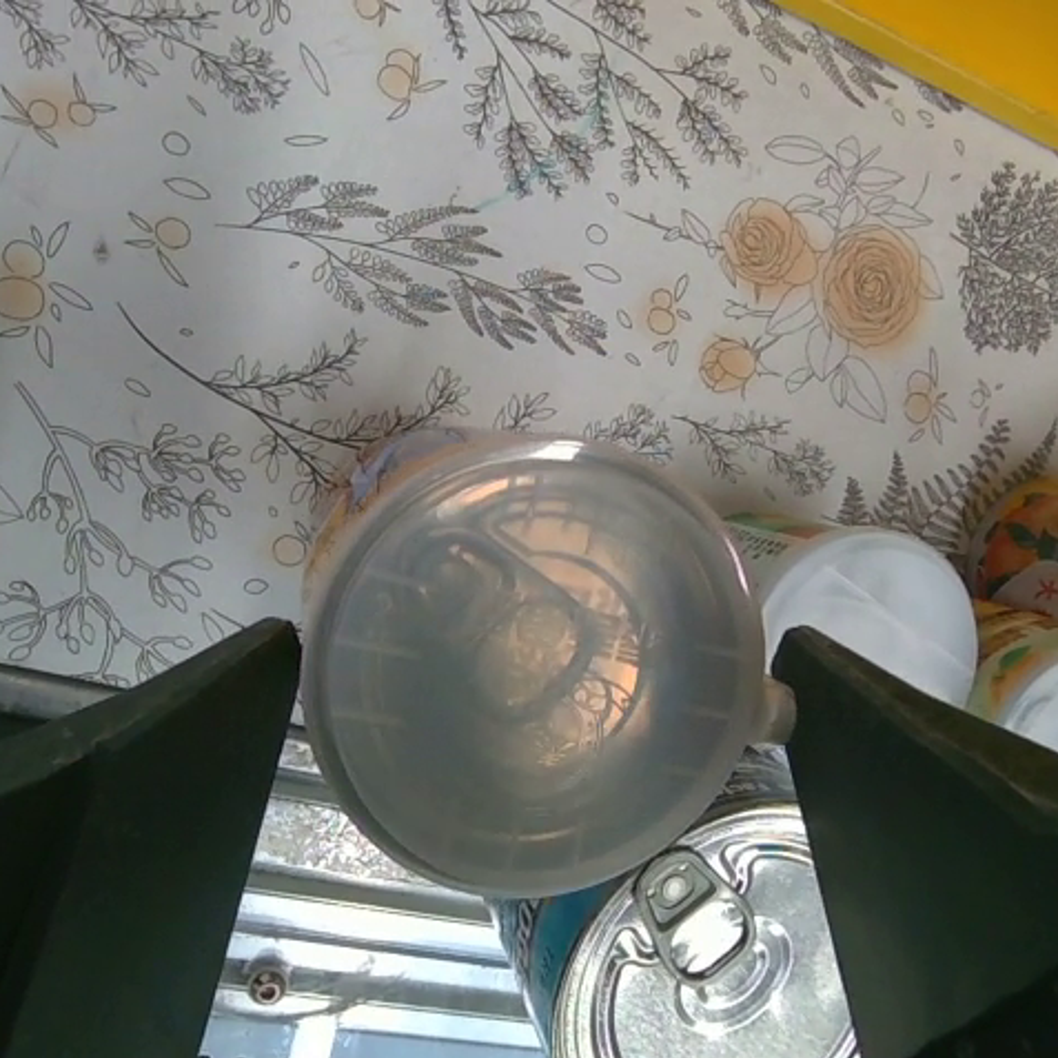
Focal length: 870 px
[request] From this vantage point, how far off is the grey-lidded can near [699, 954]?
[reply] approx. 17.0 cm
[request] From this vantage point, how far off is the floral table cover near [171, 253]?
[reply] approx. 22.6 cm
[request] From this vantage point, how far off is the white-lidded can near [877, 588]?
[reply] approx. 21.5 cm
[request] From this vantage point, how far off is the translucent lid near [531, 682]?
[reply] approx. 12.1 cm
